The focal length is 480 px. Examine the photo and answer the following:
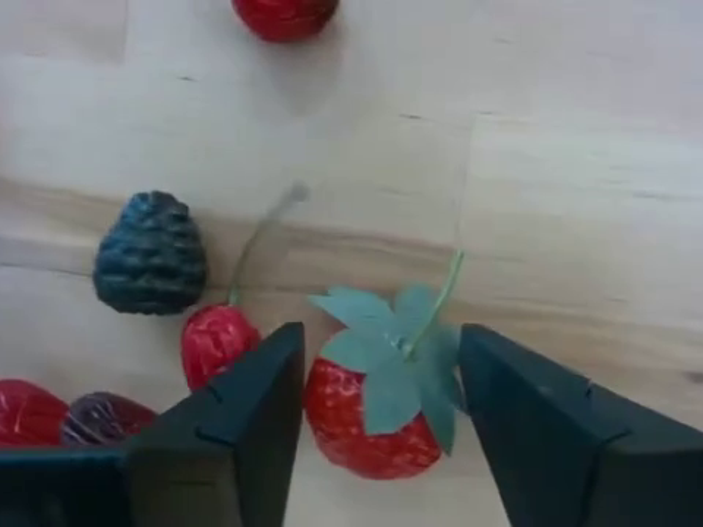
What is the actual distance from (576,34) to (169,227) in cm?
10.3

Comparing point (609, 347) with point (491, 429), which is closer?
point (491, 429)

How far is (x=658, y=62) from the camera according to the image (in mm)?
110

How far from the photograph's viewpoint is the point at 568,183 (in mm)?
114

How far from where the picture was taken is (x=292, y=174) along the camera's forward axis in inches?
4.61

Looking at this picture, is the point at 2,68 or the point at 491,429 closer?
the point at 491,429

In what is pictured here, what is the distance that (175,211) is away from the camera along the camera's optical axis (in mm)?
107

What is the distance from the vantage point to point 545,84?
0.366 feet

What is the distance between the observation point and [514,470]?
0.081 meters

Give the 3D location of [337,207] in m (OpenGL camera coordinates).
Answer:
(-0.003, 0.014, -0.117)

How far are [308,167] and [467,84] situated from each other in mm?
43

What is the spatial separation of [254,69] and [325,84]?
0.018m

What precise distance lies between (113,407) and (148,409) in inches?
0.39

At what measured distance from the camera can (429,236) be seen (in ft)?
0.382

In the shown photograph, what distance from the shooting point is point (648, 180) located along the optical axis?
0.368 feet

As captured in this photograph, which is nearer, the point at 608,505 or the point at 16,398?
the point at 608,505

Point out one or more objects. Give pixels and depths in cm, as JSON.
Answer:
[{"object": "dark berry", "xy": [153, 252], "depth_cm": 10.1}, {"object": "strawberry", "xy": [374, 403], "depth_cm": 10.4}, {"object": "red berry", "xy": [218, 344], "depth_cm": 10.3}]

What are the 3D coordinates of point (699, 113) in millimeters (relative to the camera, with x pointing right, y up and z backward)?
(81, 35, -110)
